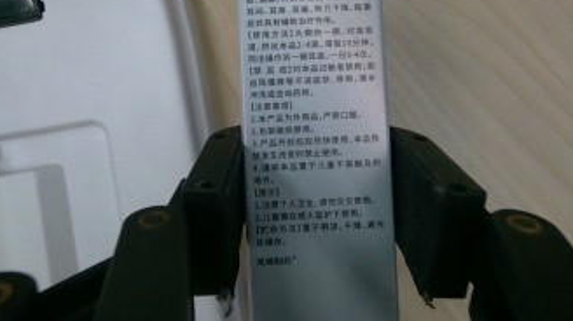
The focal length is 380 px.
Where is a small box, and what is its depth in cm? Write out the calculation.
Position in the image: (313, 128)
Opposite edges: (241, 130), (386, 124)
Size in pixels = √((386 - 241)² + (130 - 124)²) = 145 px
True size ≈ 2.9 cm
Distance from the camera = focal length × true size / size in pixels = 380 × 2.9 / 145 = 7.6 cm
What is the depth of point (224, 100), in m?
0.177
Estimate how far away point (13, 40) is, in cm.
15.1
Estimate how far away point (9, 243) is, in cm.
14.9
